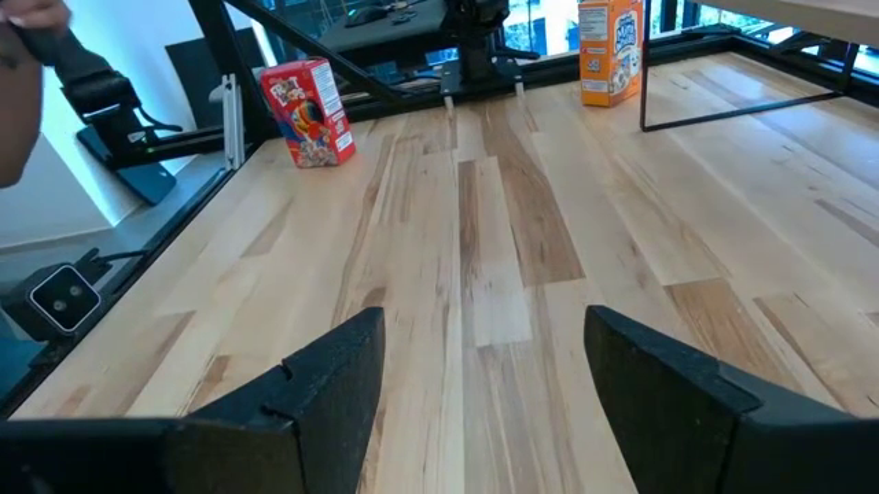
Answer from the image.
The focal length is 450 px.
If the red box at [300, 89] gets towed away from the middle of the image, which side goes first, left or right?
left
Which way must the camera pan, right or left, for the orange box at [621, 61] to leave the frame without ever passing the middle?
left
